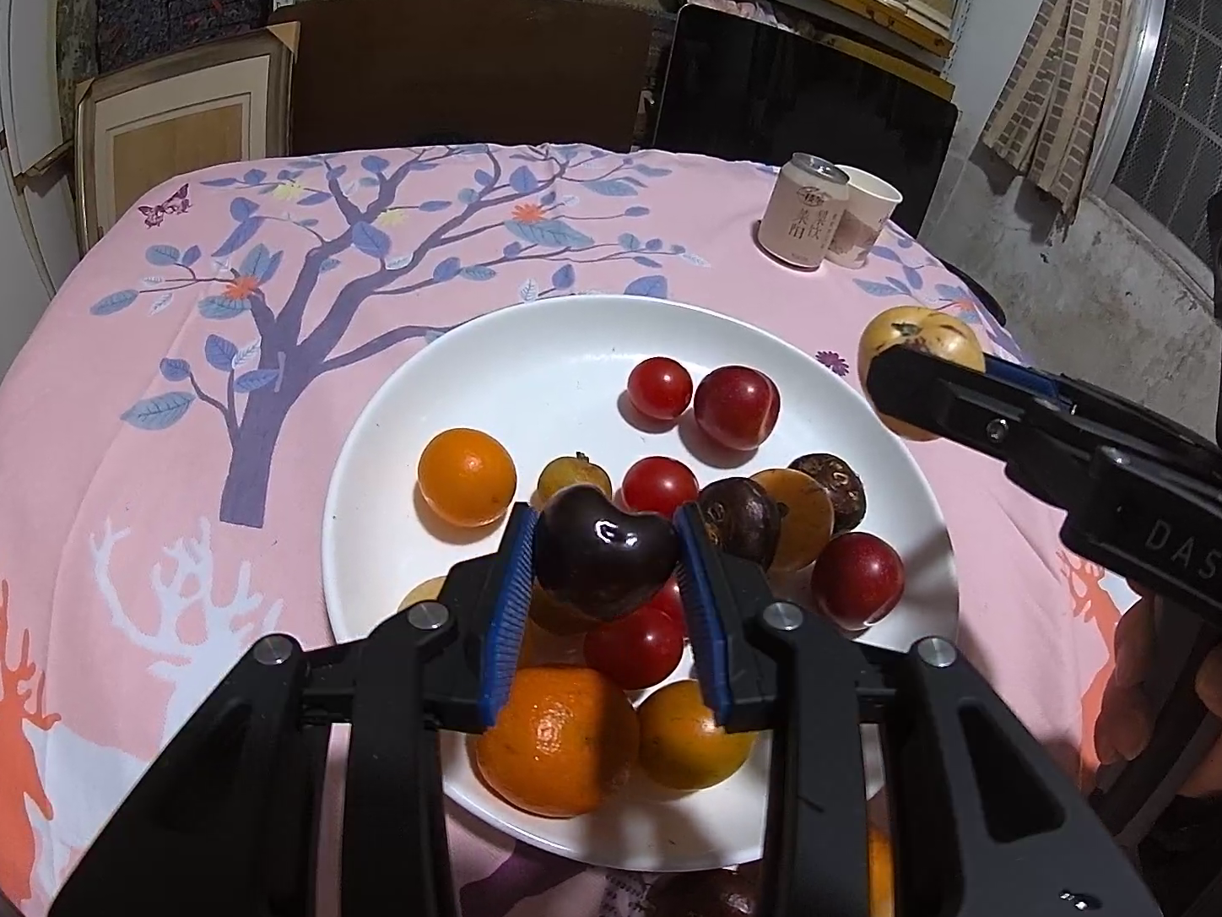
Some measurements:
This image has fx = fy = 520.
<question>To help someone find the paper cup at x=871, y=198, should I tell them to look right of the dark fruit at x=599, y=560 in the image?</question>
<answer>yes</answer>
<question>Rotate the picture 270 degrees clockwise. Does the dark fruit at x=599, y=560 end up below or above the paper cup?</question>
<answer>below</answer>
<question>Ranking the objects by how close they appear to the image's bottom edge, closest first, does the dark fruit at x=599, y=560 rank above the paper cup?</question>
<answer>yes</answer>
